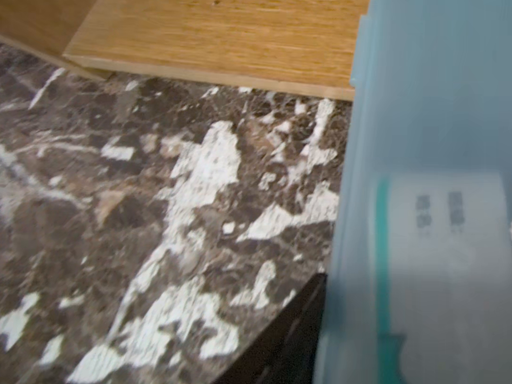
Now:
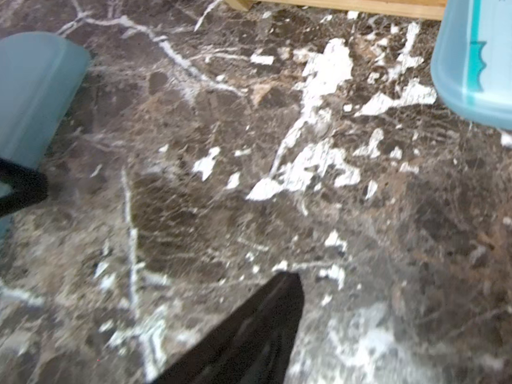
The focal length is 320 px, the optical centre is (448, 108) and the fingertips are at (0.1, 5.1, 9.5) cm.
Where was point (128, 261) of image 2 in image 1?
out of view
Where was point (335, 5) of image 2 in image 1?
[215, 80]
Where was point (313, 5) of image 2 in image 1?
[186, 79]
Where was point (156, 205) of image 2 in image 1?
out of view
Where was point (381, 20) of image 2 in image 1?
[283, 95]
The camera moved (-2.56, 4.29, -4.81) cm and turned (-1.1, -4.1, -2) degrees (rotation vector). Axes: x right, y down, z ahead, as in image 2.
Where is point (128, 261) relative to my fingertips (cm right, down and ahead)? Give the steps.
Same point in image 1: out of view, so can't triangulate
Depth by eye ≈ 18.1 cm
Right of the camera ≈ -18.2 cm
Down from the camera ≈ 8.1 cm
From the fingertips = (right, down, depth) - fingertips = (-18.2, 8.1, 18.1) - (0.1, 5.1, 9.5) = (-18.3, 3.0, 8.6) cm
Would the fingertips close on that exact spot? no
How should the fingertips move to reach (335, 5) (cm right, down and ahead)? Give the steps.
Same point in image 1: (215, 80)
Lens distortion: small
Corrected for the turn = (215, 80) rotated by (1.1, 4.1, 2) degrees = (249, 68)
Parallax in x = 249 - 335 = -86 px
Pixels from centre = 249 - 448 = -199 px
Depth = (focal length × move right - pixels from centre × move ahead) / parallax = (320 × (-2.56) - (-199) × (-4.81)) / (-86) = (-819.2 - 957.19) / (-86) = -1776.39 / (-86) = 20.7 cm
Right of the camera ≈ -7.3 cm
Down from the camera ≈ -6.2 cm
From the fingertips = (right, down, depth) - fingertips = (-7.3, -6.2, 20.7) - (0.1, 5.1, 9.5) = (-7.4, -11.3, 11.2) cm
Would the fingertips close on that exact spot? no
